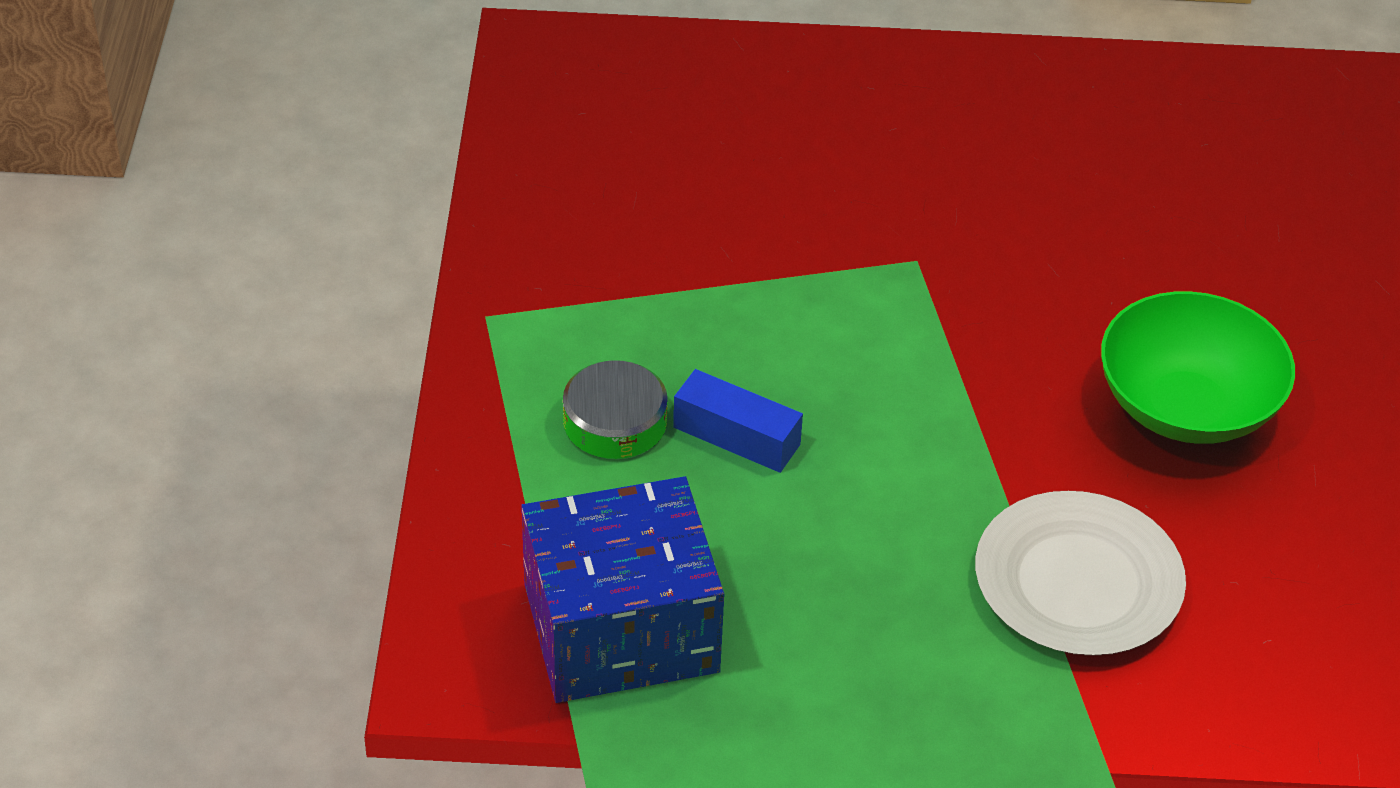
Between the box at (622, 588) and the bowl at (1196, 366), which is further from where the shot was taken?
It's the bowl.

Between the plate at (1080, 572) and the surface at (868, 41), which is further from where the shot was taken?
It's the surface at (868, 41).

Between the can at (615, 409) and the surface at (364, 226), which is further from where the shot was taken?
It's the surface at (364, 226).

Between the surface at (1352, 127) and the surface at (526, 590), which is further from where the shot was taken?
It's the surface at (1352, 127).

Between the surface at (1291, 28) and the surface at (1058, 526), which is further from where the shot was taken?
It's the surface at (1291, 28).

